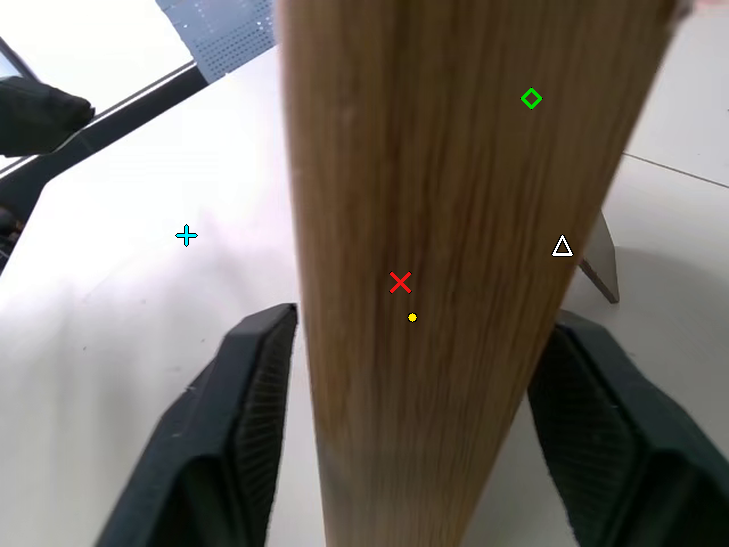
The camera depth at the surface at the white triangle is 61mm.
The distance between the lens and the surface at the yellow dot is 64mm.
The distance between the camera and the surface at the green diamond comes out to 53mm.
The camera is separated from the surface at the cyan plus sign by 375mm.
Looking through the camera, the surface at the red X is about 61mm away.
